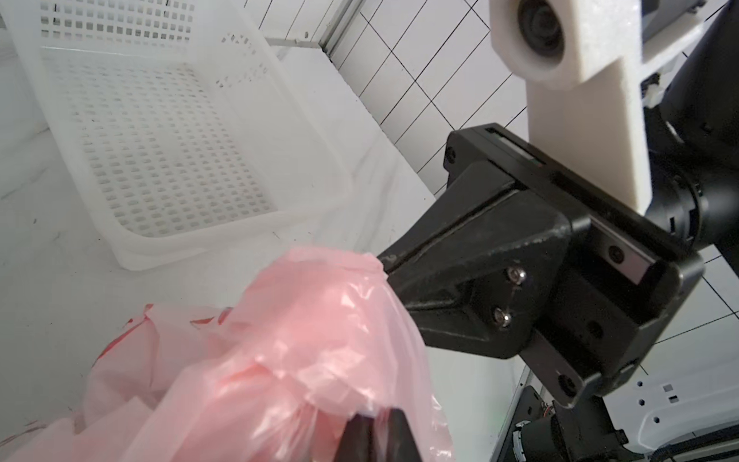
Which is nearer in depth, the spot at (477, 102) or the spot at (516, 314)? The spot at (516, 314).
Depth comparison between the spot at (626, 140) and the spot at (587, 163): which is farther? The spot at (587, 163).
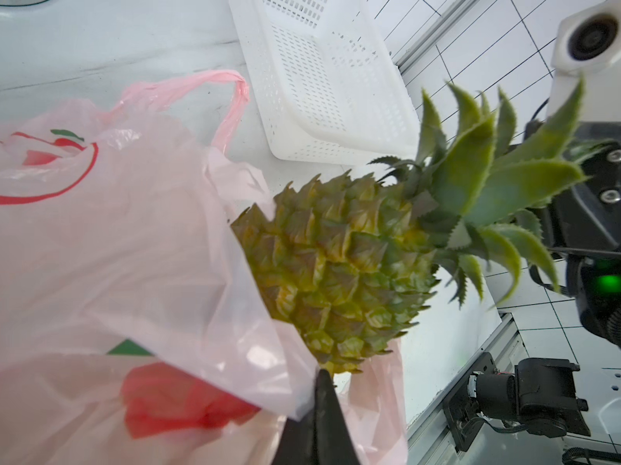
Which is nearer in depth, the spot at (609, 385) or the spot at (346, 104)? The spot at (609, 385).
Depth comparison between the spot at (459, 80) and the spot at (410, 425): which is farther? The spot at (459, 80).
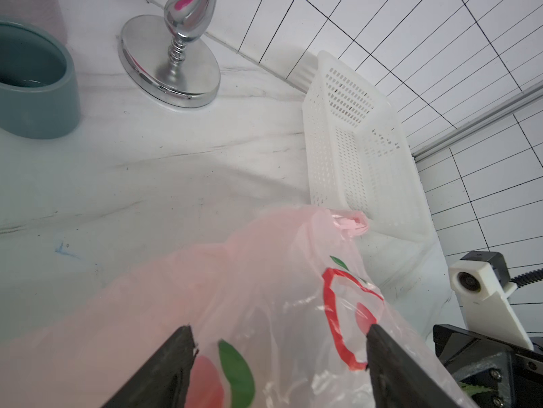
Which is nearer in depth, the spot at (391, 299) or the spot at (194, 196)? The spot at (194, 196).
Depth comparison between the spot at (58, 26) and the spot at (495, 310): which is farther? The spot at (58, 26).
